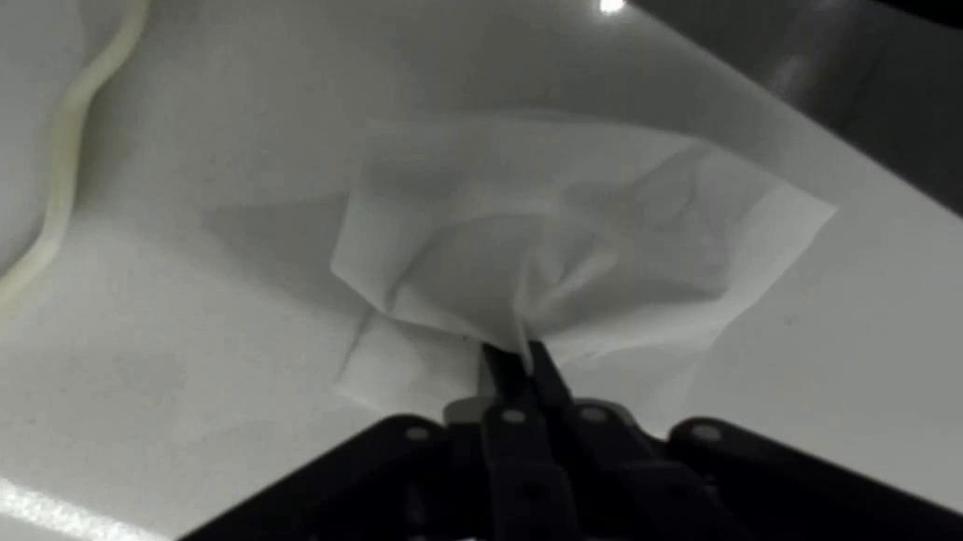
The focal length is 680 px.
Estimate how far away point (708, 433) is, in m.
0.12
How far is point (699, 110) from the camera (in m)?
0.17
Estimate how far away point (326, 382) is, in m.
0.17
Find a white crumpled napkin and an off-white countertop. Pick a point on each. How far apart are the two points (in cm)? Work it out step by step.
White crumpled napkin: at (577, 202), depth ≈ 16.1 cm
Off-white countertop: at (231, 352), depth ≈ 16.4 cm
Gap across the image ≈ 8.9 cm
Depth gap = 16.4 − 16.1 = 0.3 cm
Total distance = √(gap across the image² + depth gap²) = √(8.9² + 0.3²) = 8.9 cm
